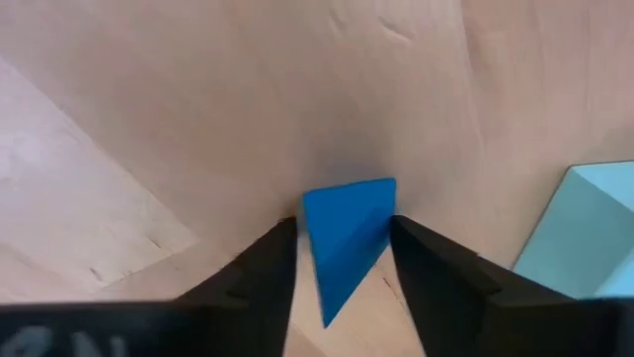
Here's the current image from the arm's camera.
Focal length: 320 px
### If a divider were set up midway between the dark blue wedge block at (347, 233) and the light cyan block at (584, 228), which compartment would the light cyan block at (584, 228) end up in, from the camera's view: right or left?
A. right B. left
A

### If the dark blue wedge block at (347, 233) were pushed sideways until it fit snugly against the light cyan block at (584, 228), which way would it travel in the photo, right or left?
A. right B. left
A

